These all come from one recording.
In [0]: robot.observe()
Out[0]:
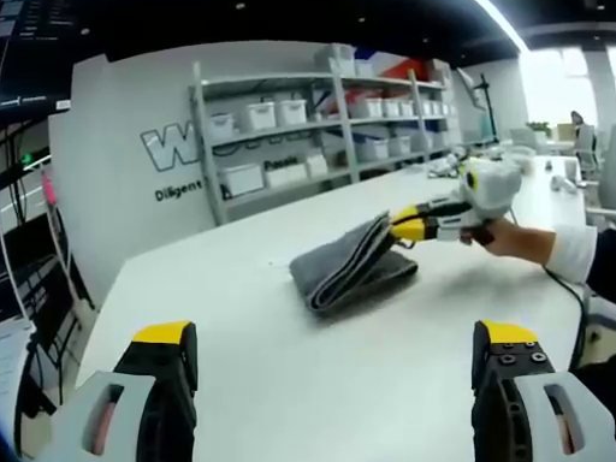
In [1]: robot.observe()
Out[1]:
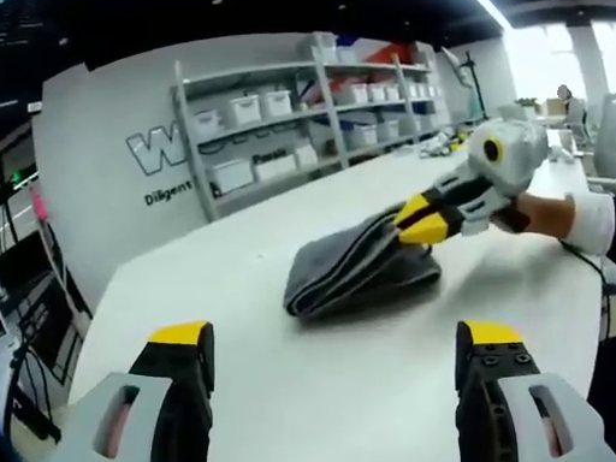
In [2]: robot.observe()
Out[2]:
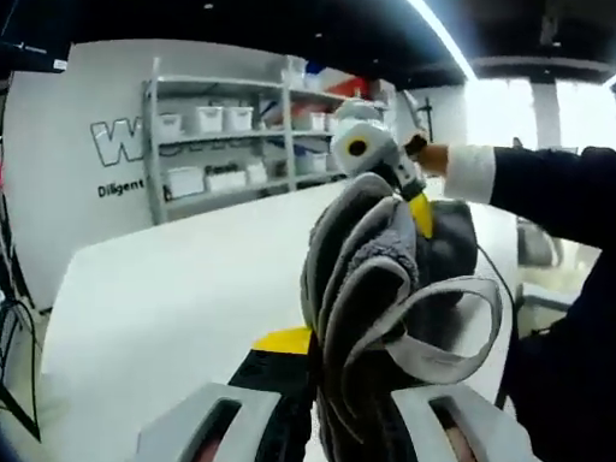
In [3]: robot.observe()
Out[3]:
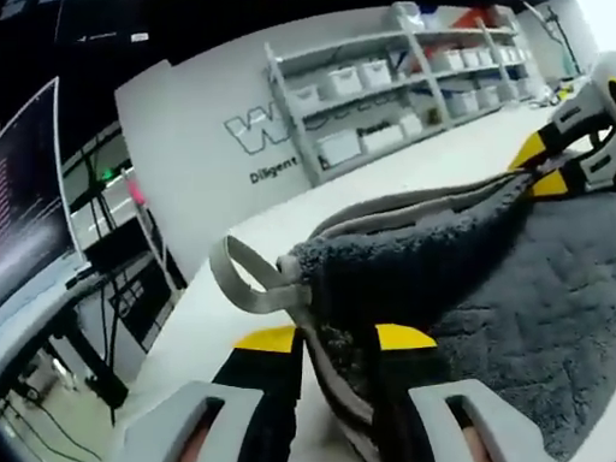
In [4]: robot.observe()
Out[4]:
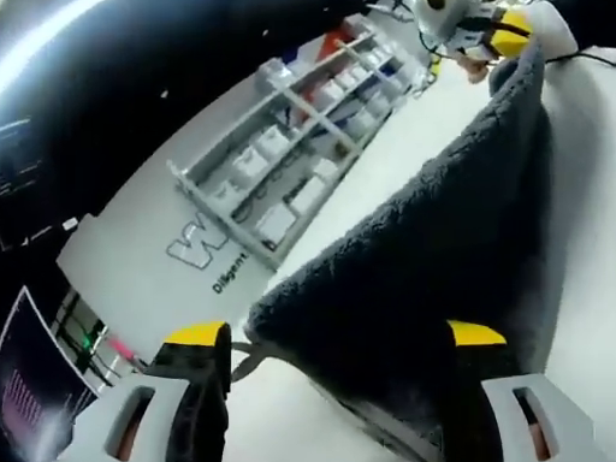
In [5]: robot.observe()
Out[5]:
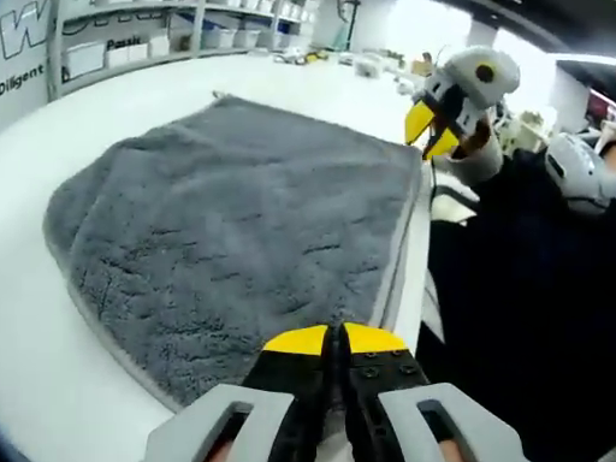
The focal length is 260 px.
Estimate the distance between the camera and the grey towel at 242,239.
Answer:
0.18 meters
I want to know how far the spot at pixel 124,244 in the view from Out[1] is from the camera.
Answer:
2.14 meters
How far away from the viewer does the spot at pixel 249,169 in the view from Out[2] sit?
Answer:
2.80 meters
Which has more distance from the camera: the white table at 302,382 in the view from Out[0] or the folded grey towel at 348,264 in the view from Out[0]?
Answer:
The folded grey towel
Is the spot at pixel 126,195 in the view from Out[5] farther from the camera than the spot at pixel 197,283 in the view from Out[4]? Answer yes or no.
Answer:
No
